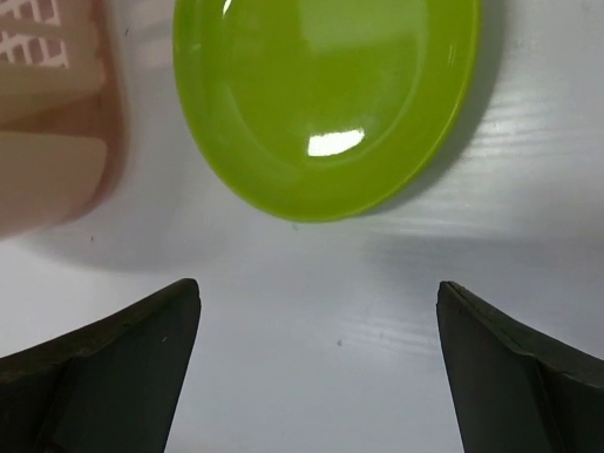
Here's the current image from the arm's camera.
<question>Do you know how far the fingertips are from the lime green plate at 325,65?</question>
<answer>My estimate: 10.3 centimeters.</answer>
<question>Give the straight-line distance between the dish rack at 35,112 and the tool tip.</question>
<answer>Around 18.9 centimeters, I'd say.</answer>
